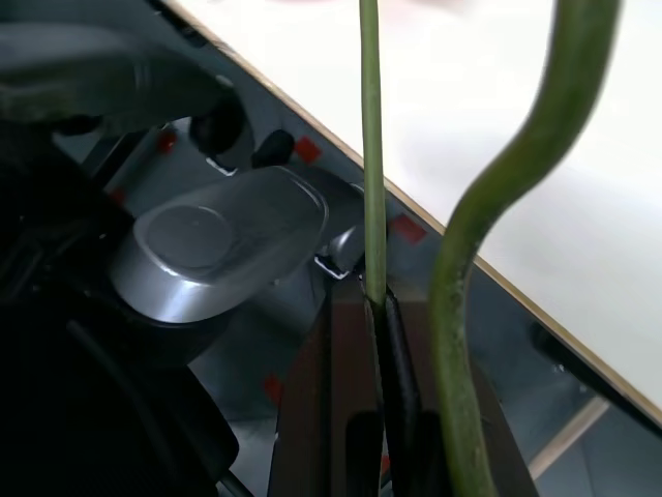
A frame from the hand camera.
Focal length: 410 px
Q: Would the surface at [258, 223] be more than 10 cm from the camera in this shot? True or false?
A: true
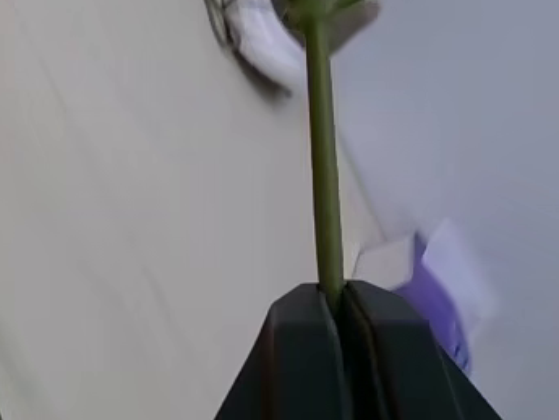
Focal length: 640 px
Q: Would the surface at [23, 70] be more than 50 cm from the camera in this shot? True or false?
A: false
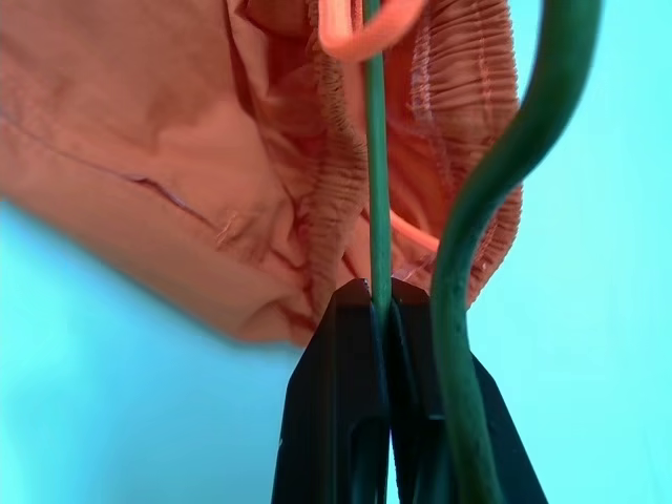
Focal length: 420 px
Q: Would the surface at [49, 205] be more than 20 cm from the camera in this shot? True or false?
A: false
